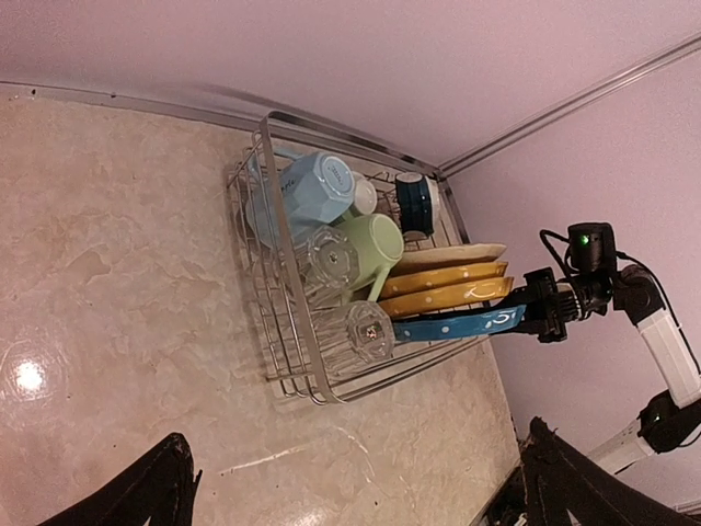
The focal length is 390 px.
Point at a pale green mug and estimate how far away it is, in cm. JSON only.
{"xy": [374, 235], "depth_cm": 41.6}
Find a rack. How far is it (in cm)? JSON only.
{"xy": [312, 136], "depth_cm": 46.9}
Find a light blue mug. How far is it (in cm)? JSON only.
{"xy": [318, 185], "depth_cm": 37.0}
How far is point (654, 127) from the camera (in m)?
0.639
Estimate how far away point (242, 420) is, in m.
0.363
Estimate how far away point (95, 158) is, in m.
0.332
